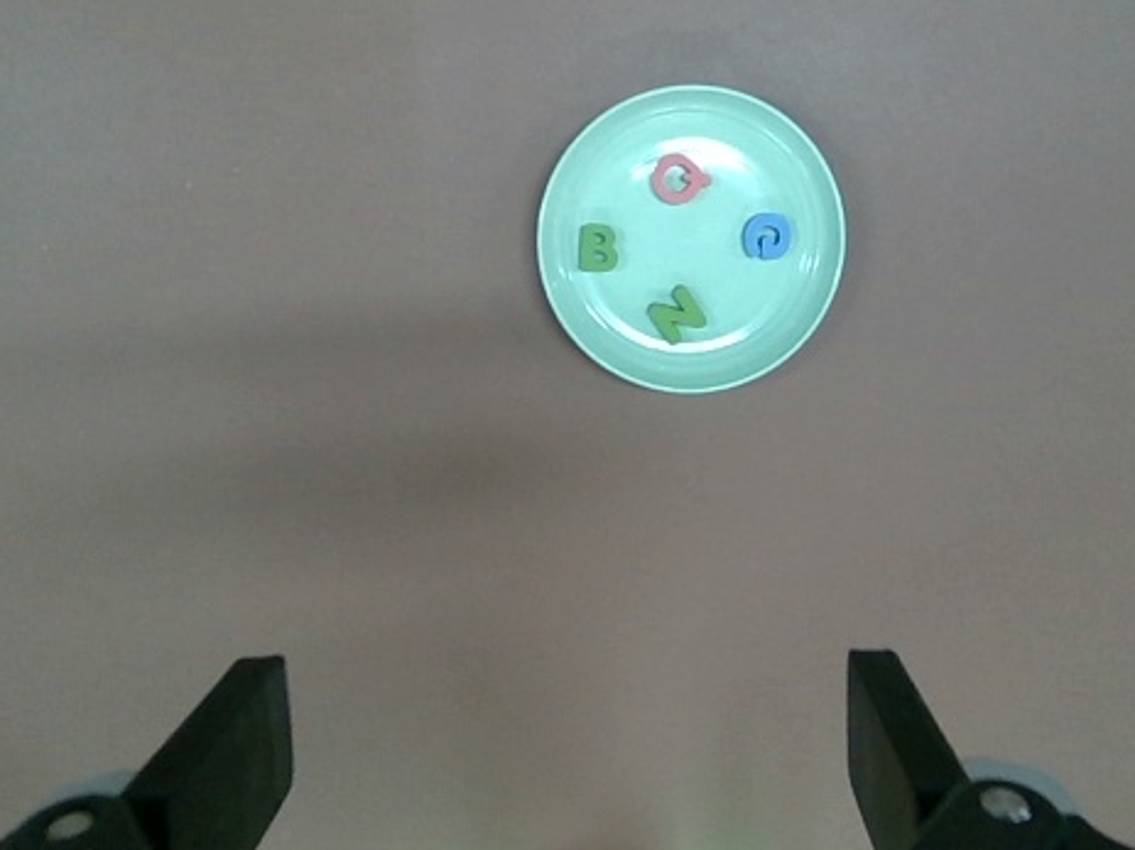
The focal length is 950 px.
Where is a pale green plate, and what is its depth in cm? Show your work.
Location: (692, 209)
Opposite edges: (553, 308), (827, 171)
Size in the image = sqrt((827 - 553)^2 + (308 - 171)^2) = 306 px
True size: about 19.7 cm
Depth = focal length * true size / size in the image = 950 * 19.7 / 306 = 61.2 cm
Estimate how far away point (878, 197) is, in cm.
63.1
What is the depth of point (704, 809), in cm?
70.4
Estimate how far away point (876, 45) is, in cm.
61.4
